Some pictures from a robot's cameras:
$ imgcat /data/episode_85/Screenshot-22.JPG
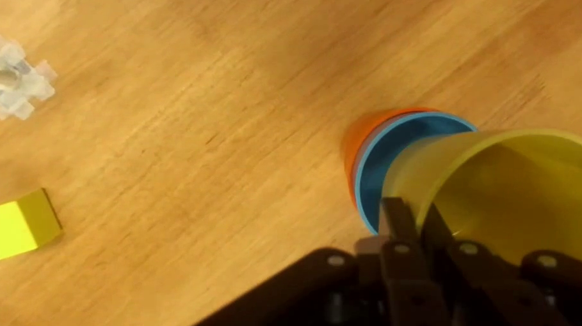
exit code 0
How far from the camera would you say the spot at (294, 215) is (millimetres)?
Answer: approx. 351 millimetres
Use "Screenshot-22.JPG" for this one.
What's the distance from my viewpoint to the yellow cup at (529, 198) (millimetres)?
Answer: approx. 198 millimetres
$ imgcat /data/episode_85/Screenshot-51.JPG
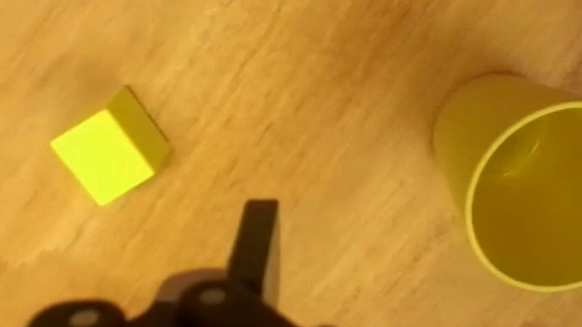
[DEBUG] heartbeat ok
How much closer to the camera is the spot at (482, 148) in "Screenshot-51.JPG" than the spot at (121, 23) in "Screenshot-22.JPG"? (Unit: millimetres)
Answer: 60 millimetres
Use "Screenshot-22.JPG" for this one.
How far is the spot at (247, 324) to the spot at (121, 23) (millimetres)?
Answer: approx. 271 millimetres
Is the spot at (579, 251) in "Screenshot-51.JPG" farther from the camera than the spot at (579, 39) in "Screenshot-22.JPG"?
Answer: no
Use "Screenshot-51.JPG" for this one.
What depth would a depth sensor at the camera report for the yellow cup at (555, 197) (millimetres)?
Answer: approx. 317 millimetres
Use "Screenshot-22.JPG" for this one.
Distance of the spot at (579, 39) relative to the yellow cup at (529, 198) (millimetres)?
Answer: approx. 202 millimetres
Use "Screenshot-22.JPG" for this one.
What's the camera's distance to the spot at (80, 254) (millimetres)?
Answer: approx. 348 millimetres
